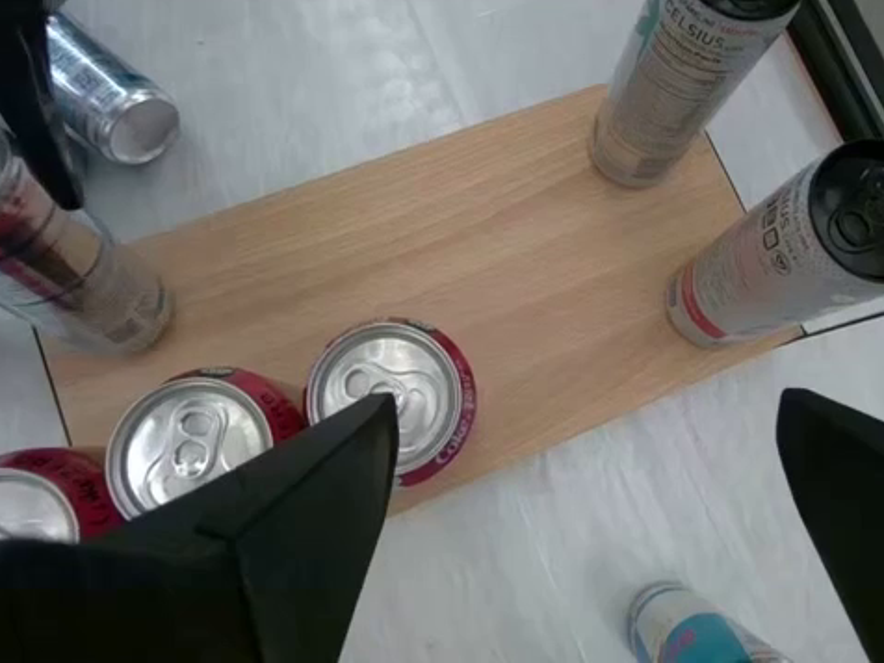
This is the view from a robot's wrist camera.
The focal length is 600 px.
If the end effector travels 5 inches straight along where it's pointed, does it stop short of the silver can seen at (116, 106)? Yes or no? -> Yes.
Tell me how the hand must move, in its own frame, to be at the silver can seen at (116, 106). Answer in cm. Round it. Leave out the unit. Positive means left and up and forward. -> [+25, +5, +27]
